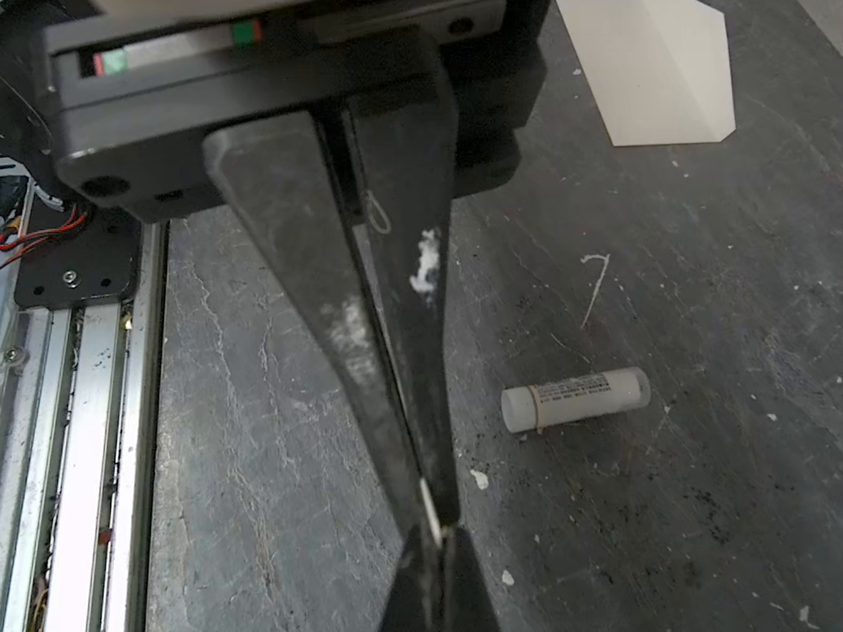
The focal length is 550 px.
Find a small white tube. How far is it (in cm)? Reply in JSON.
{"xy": [538, 406], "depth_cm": 34.6}
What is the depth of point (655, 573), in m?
0.328
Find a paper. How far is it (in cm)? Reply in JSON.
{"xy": [647, 37], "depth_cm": 59.2}
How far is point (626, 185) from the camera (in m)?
0.481
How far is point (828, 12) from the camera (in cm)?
65.4
